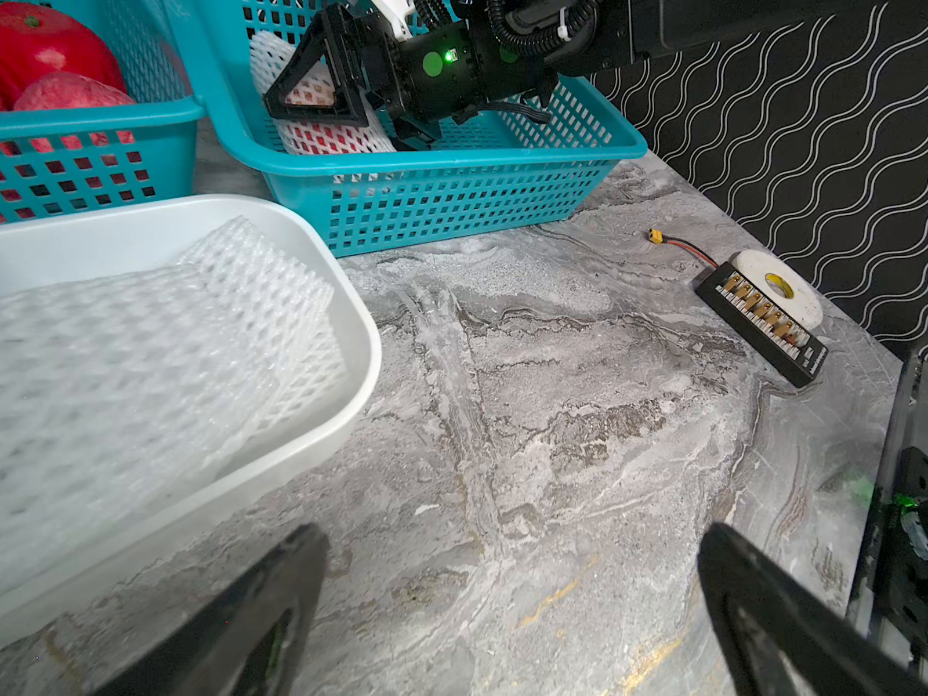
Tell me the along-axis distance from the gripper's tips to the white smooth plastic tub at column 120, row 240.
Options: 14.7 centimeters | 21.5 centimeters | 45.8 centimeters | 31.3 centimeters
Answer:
14.7 centimeters
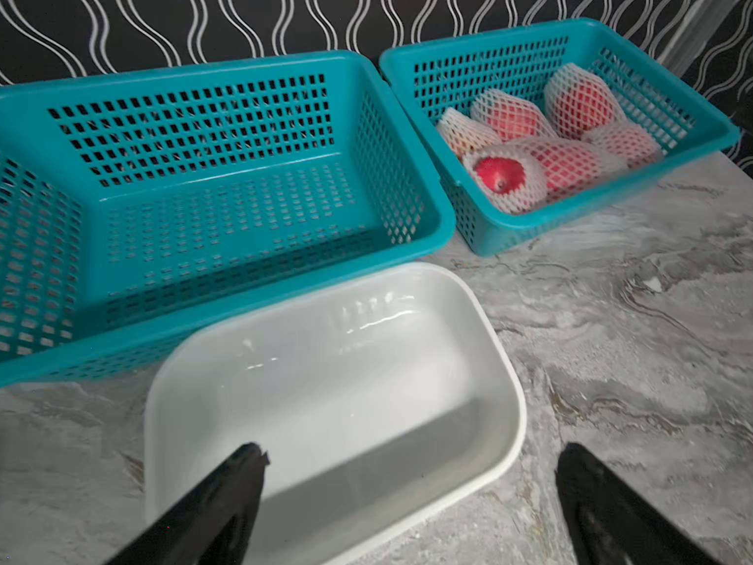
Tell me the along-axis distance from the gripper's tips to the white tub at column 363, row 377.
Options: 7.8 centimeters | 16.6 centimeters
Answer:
16.6 centimeters
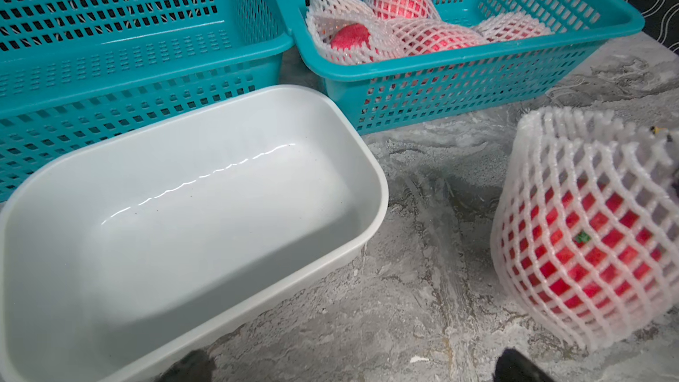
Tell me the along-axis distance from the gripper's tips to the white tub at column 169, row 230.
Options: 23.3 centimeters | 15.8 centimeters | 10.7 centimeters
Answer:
15.8 centimeters
